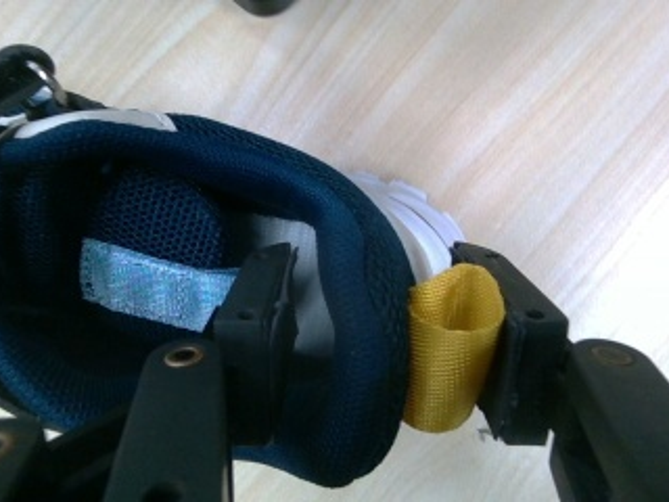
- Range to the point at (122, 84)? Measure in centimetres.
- approximately 17.1 centimetres
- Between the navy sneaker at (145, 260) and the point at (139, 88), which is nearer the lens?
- the navy sneaker at (145, 260)
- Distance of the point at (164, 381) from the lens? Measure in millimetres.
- approximately 63 millimetres
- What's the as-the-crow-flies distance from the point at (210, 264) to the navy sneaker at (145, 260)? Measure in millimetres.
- approximately 22 millimetres
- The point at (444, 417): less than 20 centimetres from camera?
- yes
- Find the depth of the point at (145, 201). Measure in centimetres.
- approximately 11.5 centimetres
